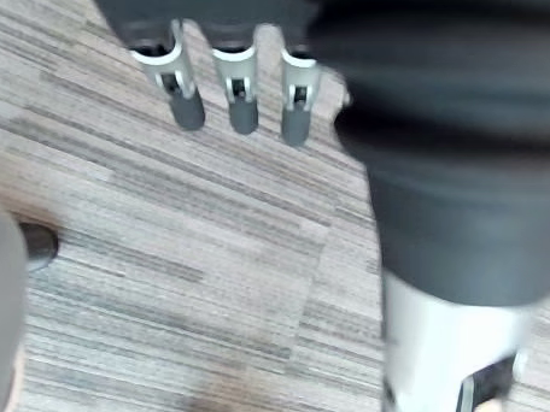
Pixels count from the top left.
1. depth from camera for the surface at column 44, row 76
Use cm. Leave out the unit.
55.0
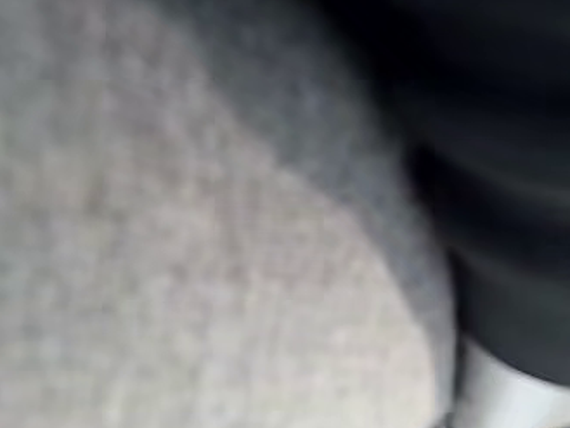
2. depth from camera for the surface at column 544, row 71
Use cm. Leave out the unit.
5.2
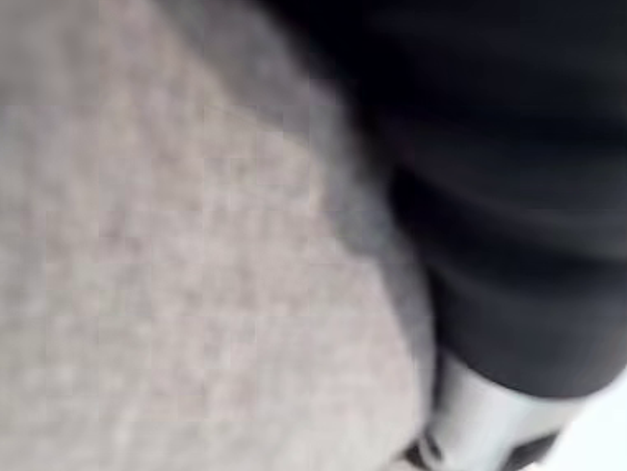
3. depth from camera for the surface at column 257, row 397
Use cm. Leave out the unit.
6.8
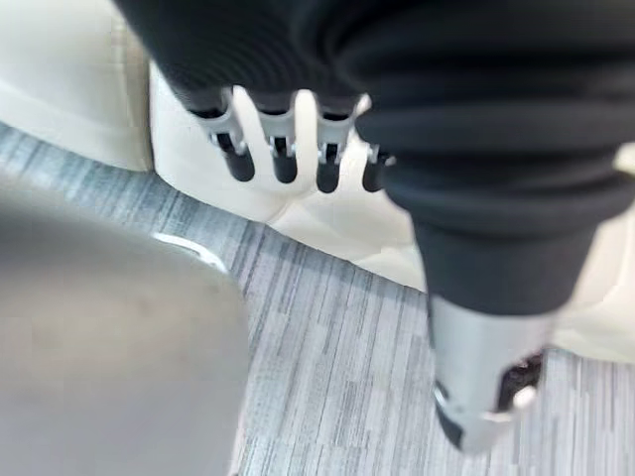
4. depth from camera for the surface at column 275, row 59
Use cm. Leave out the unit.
6.6
